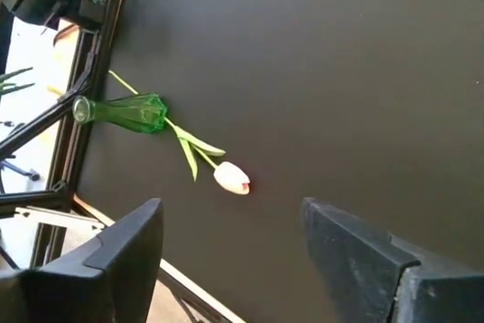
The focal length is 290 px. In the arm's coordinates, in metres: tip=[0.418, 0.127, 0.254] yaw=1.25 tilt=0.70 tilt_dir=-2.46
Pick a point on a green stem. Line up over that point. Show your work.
Green stem: at (200, 152)
Spot straight below the gripper: (356, 175)
Offset right in the image ≈ -0.203 m
Offset up in the image ≈ 0.027 m
Image right, in the arm's axes = (cos(yaw), sin(yaw)) = (cos(1.25), sin(1.25)) = (0.315, 0.949)
Image up, in the arm's axes = (-sin(yaw), cos(yaw)) = (-0.949, 0.315)
Move = offset right × image right + offset up × image up = -0.203 × (0.315, 0.949) + 0.027 × (-0.949, 0.315) = (-0.090, -0.184) m
Target = tip + move = (0.418, 0.127) + (-0.090, -0.184) = (0.328, -0.057) m
Length of the move = √((-0.090)² + (-0.184)²) = 0.205 m
Lined up to begin with (within 0.02 m)? 0.205 ≥ 0.02, so no
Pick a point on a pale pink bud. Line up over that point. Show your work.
Pale pink bud: at (233, 179)
Spot straight below the gripper: (356, 175)
Offset right in the image ≈ -0.145 m
Offset up in the image ≈ -0.009 m
Image right, in the arm's axes = (cos(yaw), sin(yaw)) = (cos(1.25), sin(1.25)) = (0.315, 0.949)
Image up, in the arm's axes = (-sin(yaw), cos(yaw)) = (-0.949, 0.315)
Move = offset right × image right + offset up × image up = -0.145 × (0.315, 0.949) + (-0.009) × (-0.949, 0.315) = (-0.037, -0.140) m
Target = tip + move = (0.418, 0.127) + (-0.037, -0.140) = (0.381, -0.013) m
Length of the move = √((-0.037)² + (-0.140)²) = 0.145 m
Lined up to begin with (within 0.02 m)? 0.145 ≥ 0.02, so no
